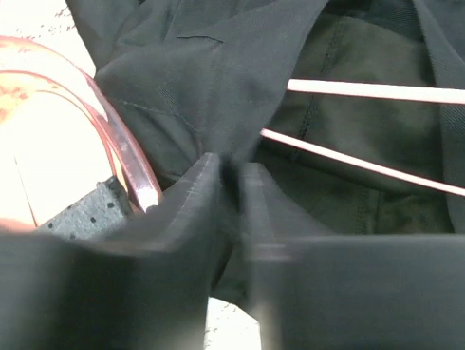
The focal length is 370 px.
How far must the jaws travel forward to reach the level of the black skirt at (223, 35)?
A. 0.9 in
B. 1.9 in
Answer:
B.
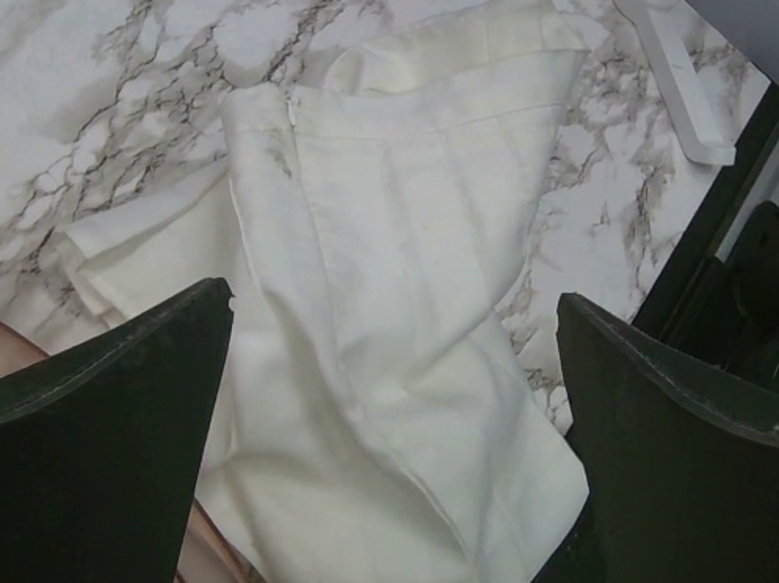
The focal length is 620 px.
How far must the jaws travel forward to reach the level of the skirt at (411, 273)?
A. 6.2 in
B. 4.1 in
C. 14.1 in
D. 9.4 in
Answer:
B.
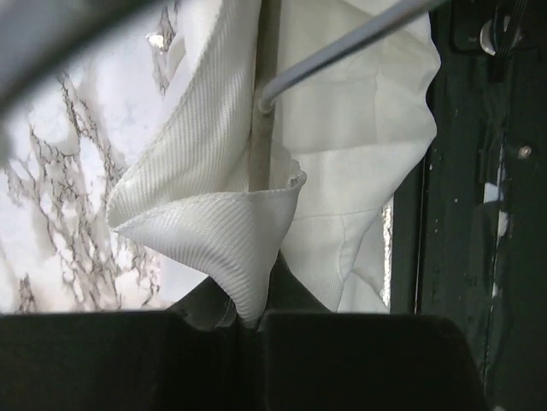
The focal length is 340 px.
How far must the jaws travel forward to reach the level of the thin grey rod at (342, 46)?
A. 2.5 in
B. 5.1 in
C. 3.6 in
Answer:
C.
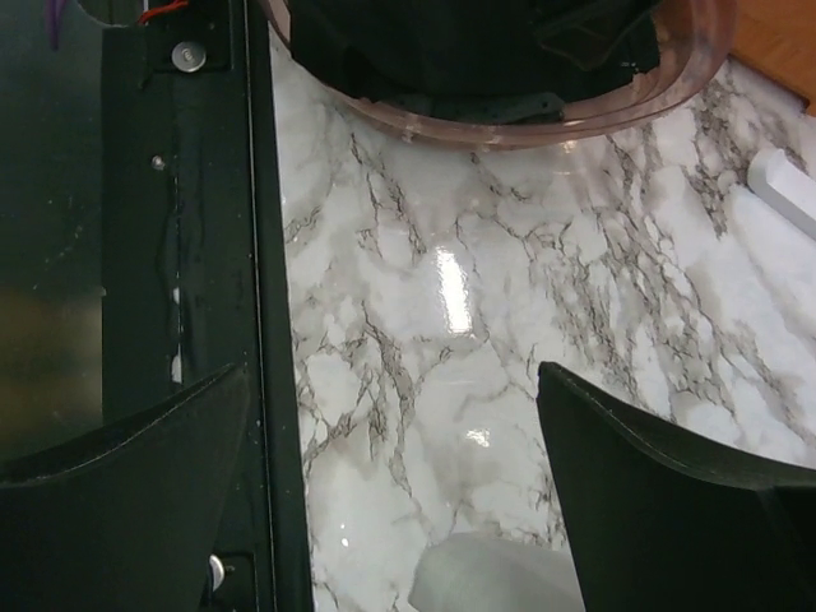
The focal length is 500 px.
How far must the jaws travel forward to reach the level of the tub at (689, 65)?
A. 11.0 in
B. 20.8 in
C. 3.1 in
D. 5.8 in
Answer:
A.
